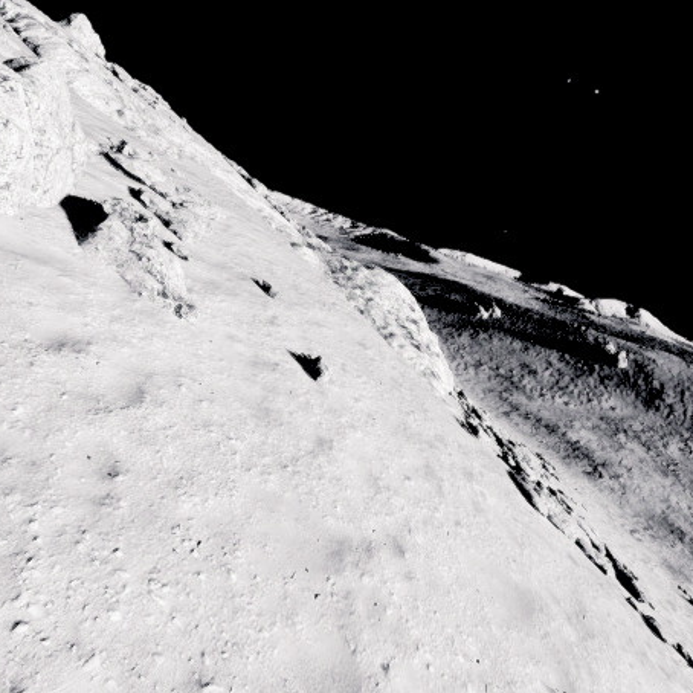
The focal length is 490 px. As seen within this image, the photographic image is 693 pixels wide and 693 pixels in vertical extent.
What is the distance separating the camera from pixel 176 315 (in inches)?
352

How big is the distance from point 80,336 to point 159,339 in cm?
137

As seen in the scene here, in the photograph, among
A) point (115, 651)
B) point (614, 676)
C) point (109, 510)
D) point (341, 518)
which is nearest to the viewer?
point (115, 651)

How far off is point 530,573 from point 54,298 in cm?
964

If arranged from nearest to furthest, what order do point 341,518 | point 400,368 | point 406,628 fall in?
point 406,628 → point 341,518 → point 400,368

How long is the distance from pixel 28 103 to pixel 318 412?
7.38 m

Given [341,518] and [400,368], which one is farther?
[400,368]

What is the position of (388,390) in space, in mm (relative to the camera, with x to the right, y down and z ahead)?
(1159, 1112, 13493)

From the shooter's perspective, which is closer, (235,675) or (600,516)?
(235,675)

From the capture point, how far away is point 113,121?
17.8 metres

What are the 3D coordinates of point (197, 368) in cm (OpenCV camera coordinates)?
(-238, 31, 801)

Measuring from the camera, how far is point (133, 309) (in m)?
8.17

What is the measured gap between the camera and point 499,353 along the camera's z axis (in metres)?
73.7

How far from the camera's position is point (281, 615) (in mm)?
5183

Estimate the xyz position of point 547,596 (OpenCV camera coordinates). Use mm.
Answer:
(3733, 4552, 9549)

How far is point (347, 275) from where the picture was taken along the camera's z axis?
22.3m

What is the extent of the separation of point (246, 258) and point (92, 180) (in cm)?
467

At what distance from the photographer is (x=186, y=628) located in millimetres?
4503

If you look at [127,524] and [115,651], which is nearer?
[115,651]

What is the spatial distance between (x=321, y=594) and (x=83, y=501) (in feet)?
8.87

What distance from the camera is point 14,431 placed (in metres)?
4.96

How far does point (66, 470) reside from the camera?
497 cm

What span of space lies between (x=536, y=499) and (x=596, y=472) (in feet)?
110
